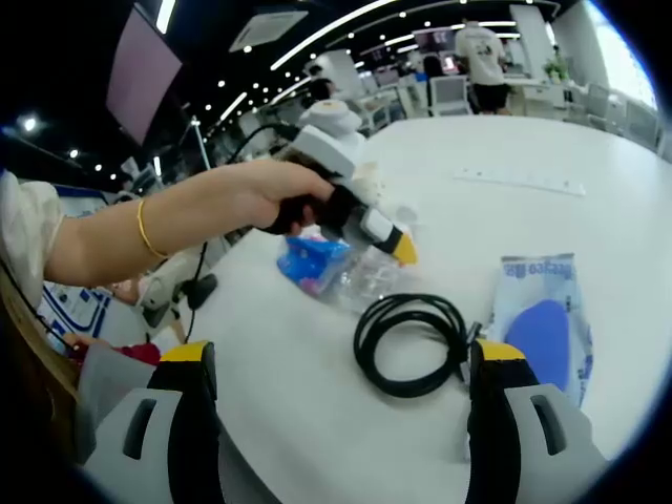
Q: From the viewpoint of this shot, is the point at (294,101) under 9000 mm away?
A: yep
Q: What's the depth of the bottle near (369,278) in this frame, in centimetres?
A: 25.7 cm
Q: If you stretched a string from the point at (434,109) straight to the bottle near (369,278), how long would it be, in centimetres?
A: 233.5 cm
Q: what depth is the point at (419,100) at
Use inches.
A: 145.4 in
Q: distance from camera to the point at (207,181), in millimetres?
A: 141 mm
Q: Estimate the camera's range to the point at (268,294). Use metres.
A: 0.352 m
